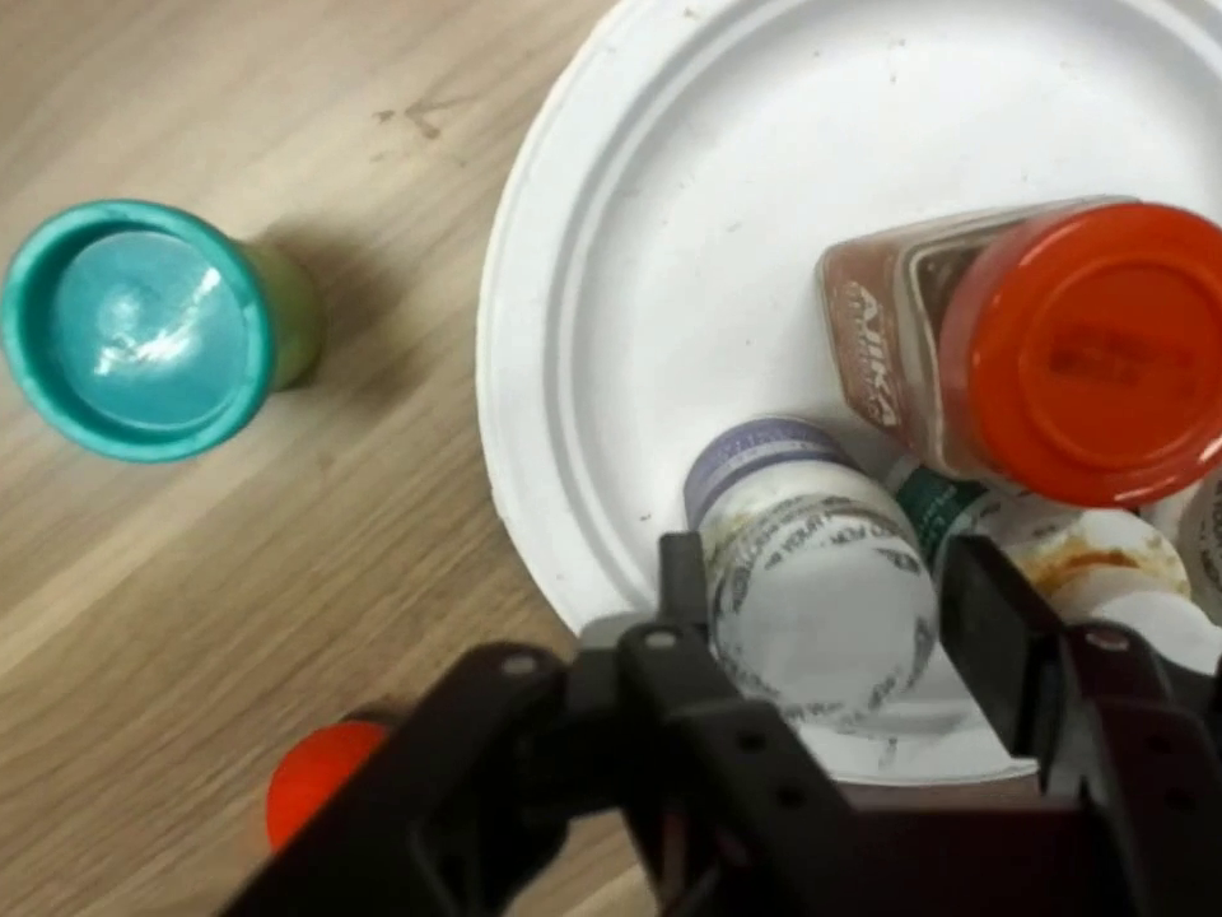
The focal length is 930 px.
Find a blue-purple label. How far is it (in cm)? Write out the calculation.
Location: (770, 441)
Edge pixels: (684, 488), (828, 434)
Span in the image = sqrt((828 - 684)**2 + (488 - 434)**2) = 154 px
Actual span ~ 3.6 cm
Depth = focal length * actual span / span in the image = 930 * 3.6 / 154 = 21.7 cm
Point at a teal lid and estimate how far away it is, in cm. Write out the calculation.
Location: (130, 313)
Edge pixels: (1, 341), (270, 319)
Span in the image = sqrt((270 - 1)**2 + (341 - 319)**2) = 270 px
Actual span ~ 5.1 cm
Depth = focal length * actual span / span in the image = 930 * 5.1 / 270 = 17.6 cm
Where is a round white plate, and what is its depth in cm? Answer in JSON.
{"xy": [759, 129], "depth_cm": 22.2}
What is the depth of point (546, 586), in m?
0.229
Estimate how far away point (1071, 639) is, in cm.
12.5
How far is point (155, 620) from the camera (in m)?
0.249
